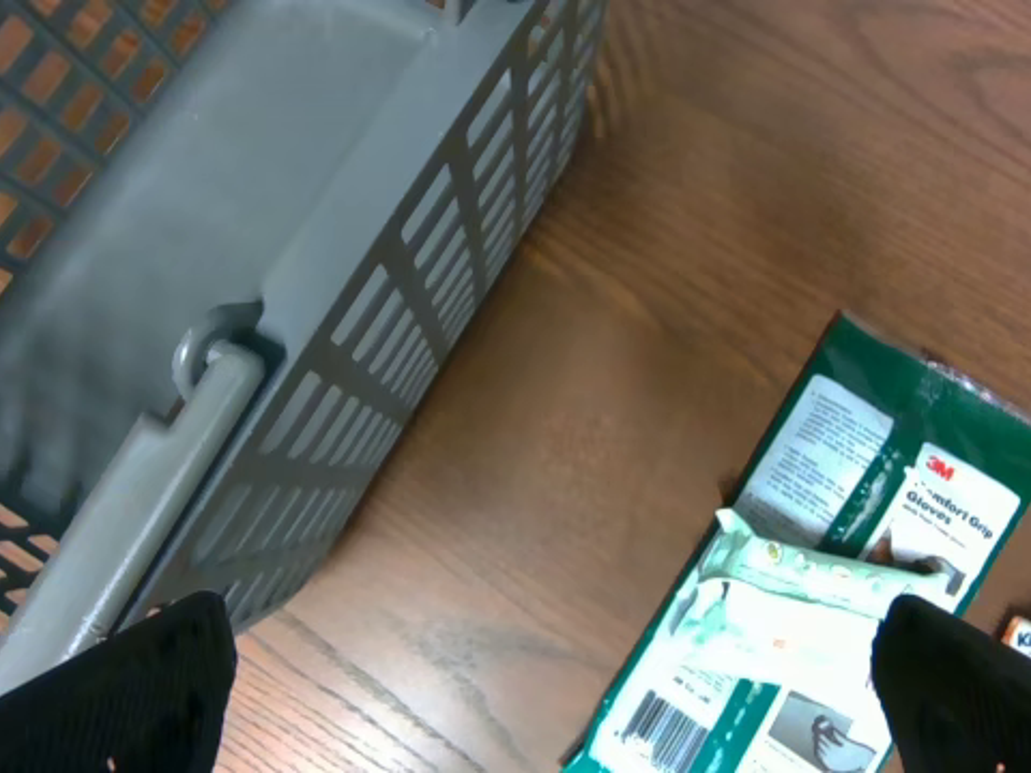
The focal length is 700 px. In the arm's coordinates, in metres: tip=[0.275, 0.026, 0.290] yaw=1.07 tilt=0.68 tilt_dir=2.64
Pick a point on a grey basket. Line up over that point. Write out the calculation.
Grey basket: pixel (306, 245)
Where the gripper would land: (542, 565)
Gap right in the picture ~ -0.048 m
Gap up in the picture ~ 0.071 m
Picture right, in the arm's axes = (cos(yaw), sin(yaw)) = (cos(1.07), sin(1.07)) = (0.480, 0.877)
Picture up, in the arm's axes = (-sin(yaw), cos(yaw)) = (-0.877, 0.480)
Move = gap right * picture right + gap up * picture up = -0.048 * (0.480, 0.877) + 0.071 * (-0.877, 0.480) = (-0.085, -0.008) m
Goal = tip + move = (0.275, 0.026) + (-0.085, -0.008) = (0.190, 0.018) m
Distance to move = sqrt((-0.085)**2 + (-0.008)**2) = 0.085 m
Already lined up (within 0.02 m)? 0.085 >= 0.02, so no
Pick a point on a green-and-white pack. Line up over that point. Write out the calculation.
Green-and-white pack: pixel (901, 462)
Where the gripper would land: (542, 565)
Gap right in the picture ~ 0.197 m
Gap up in the picture ~ 0.057 m
Picture right, in the arm's axes = (cos(yaw), sin(yaw)) = (cos(1.07), sin(1.07)) = (0.480, 0.877)
Picture up, in the arm's axes = (-sin(yaw), cos(yaw)) = (-0.877, 0.480)
Move = gap right * picture right + gap up * picture up = 0.197 * (0.480, 0.877) + 0.057 * (-0.877, 0.480) = (0.045, 0.200) m
Goal = tip + move = (0.275, 0.026) + (0.045, 0.200) = (0.320, 0.226) m
Distance to move = sqrt(0.045**2 + 0.200**2) = 0.205 m
Already lined up (within 0.02 m)? 0.205 >= 0.02, so no
